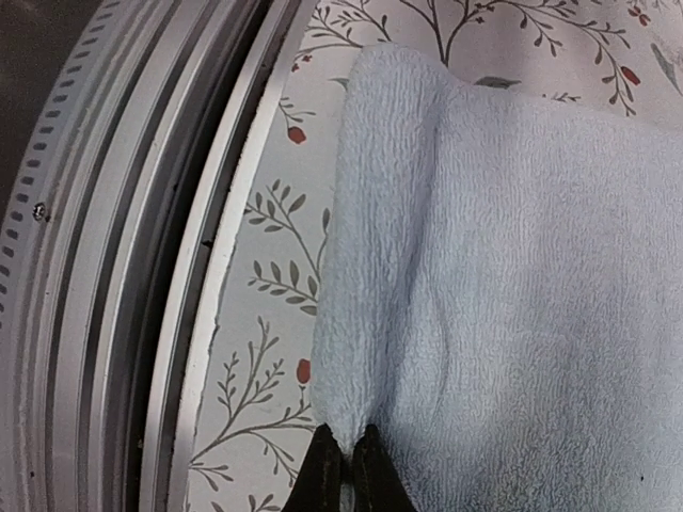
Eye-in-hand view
**Question:** The point at [96, 61] or the point at [598, 80]: which one is farther away from the camera?
**Answer:** The point at [96, 61] is deeper.

**Question:** Tell me if the point at [92, 362] is farther away than the point at [393, 63]. Answer yes or no.
**Answer:** Yes.

**Question:** I need to know if the point at [491, 30] is closer than 11 inches to the camera. Answer yes or no.
**Answer:** Yes.

**Question:** Measure the straight-line distance from the point at [96, 61] to the point at [598, 80].
**Answer:** Straight line: 10.6 inches.

**Question:** I want to know how far the point at [548, 72] is from the camera.
**Answer:** Roughly 4.9 inches from the viewpoint.

